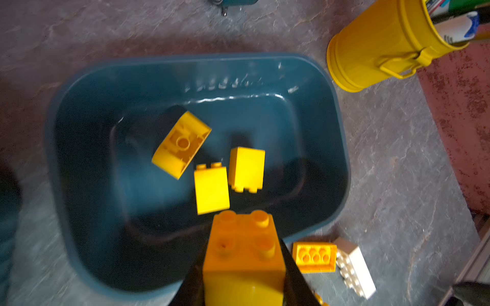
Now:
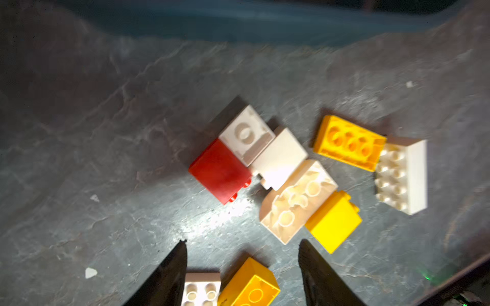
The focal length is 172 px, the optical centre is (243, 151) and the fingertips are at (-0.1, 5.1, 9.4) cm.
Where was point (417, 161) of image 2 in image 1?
[358, 261]
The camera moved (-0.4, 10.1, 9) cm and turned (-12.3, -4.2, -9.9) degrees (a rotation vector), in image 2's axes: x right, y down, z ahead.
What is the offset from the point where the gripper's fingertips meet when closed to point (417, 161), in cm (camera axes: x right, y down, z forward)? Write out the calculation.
Match in image 1: (358, 261)
Lens distortion: small, but non-square pixels can throw off triangulation
Depth by eye ≈ 14.7 cm
Right of the camera = (x - centre x) × depth / focal length = (417 - 243) × 14.7 / 172 = 14.9 cm
Down from the camera = (y - centre y) × depth / focal length = (161 - 151) × 14.7 / 172 = 0.9 cm
Offset = (right, down, depth) - fingertips = (14.9, 0.9, 14.7) - (-0.1, 5.1, 9.4) = (15.0, -4.2, 5.3) cm
Between the fingers? no
